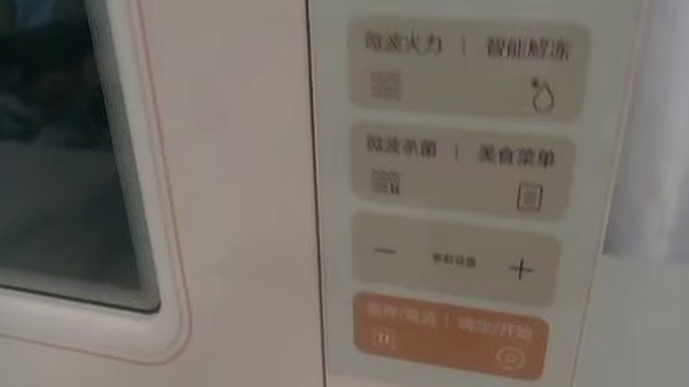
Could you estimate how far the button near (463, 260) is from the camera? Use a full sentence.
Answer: The button near (463, 260) is at a depth of 0.175 meters.
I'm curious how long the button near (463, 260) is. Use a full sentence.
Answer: The actual length of the button near (463, 260) is close to 0.057 meters.
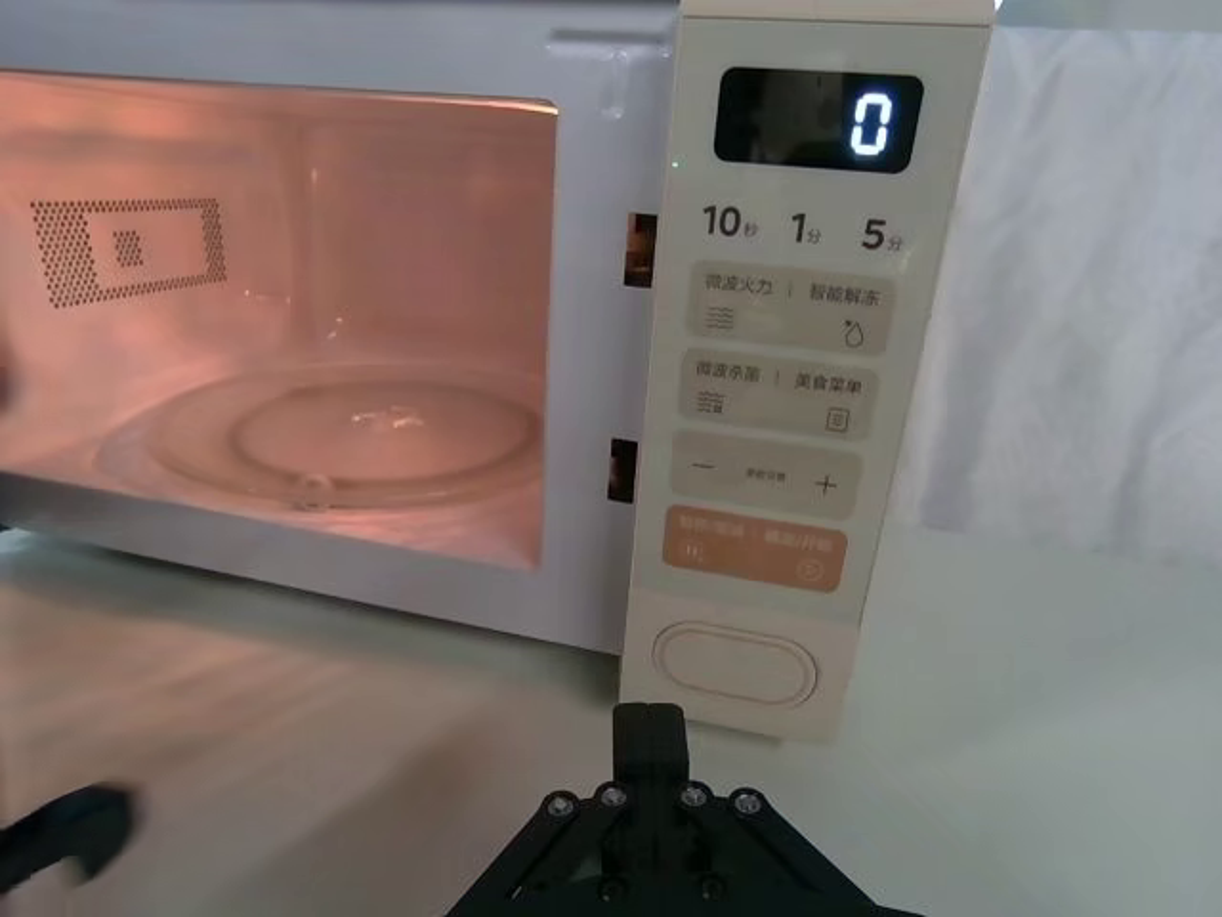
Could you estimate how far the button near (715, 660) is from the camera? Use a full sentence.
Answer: The button near (715, 660) is at a depth of 0.263 meters.
